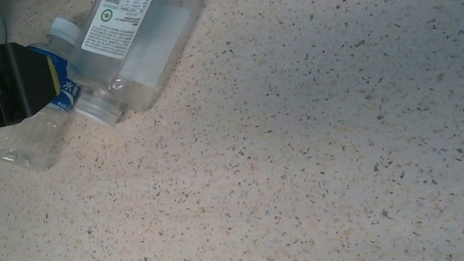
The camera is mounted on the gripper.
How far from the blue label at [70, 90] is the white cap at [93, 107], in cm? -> Straight line: 3.7 cm.
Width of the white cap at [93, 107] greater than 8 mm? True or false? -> true
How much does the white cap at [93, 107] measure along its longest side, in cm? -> About 4.1 cm, I think.
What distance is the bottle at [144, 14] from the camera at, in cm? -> About 29.1 cm.
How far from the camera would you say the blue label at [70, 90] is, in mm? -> The camera is 335 mm from the blue label at [70, 90].
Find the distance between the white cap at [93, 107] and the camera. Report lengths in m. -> The depth is 0.320 m.
